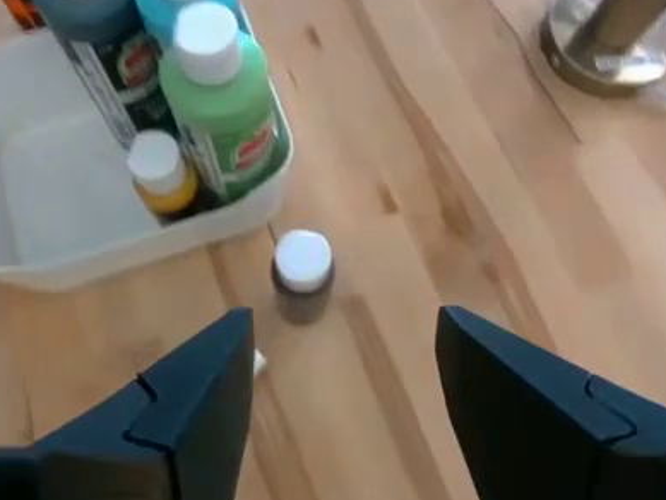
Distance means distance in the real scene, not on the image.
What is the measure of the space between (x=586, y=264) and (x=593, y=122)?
0.363ft

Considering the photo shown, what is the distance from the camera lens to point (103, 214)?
0.37 metres

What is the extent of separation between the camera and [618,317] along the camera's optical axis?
1.209 ft

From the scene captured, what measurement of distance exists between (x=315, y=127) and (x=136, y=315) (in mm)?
179

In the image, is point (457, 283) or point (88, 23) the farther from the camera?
point (457, 283)

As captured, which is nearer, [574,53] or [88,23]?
[88,23]

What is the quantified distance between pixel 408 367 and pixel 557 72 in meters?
0.25

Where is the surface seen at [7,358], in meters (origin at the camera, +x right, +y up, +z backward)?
(-0.203, -0.068, -0.339)

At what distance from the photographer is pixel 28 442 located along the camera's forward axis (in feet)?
1.06

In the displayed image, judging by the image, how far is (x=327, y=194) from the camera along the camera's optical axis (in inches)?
15.14

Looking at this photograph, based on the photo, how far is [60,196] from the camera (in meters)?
0.37

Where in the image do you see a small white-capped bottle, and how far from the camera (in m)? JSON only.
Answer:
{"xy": [305, 262], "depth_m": 0.266}

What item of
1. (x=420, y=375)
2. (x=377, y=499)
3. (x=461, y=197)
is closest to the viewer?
(x=377, y=499)

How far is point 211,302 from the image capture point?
0.36 meters

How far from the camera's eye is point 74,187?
1.224 ft

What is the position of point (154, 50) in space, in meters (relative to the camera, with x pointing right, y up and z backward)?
(-0.095, 0.106, -0.291)

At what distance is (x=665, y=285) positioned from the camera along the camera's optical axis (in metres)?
0.38

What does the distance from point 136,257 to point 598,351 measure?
11.65 inches
